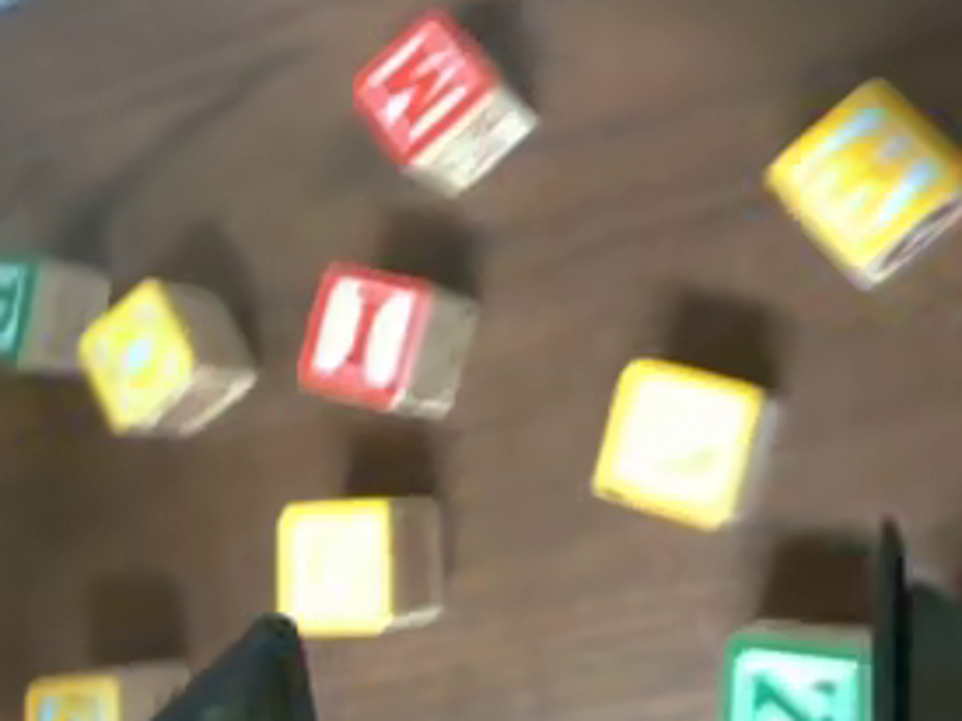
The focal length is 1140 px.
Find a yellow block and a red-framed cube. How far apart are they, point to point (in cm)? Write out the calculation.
Yellow block: at (334, 537), depth ≈ 27.3 cm
Red-framed cube: at (393, 323), depth ≈ 27.7 cm
Gap in the image plane ≈ 5.3 cm
Depth gap = 27.7 - 27.3 = 0.4 cm
Total distance = √(gap in the image plane² + depth gap²) = √(5.3² + 0.4²) = 5.3 cm
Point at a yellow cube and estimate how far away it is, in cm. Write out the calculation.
Pixel: (869, 180)
Opposite edges: (816, 236), (931, 128)
Apparent size = √((931 - 816)² + (236 - 128)²) = 158 px
Real size ≈ 3.3 cm
Distance = focal length × real size / apparent size = 1140 × 3.3 / 158 = 23.8 cm
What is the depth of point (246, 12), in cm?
35.0
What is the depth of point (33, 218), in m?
0.365
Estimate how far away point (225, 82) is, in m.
0.348
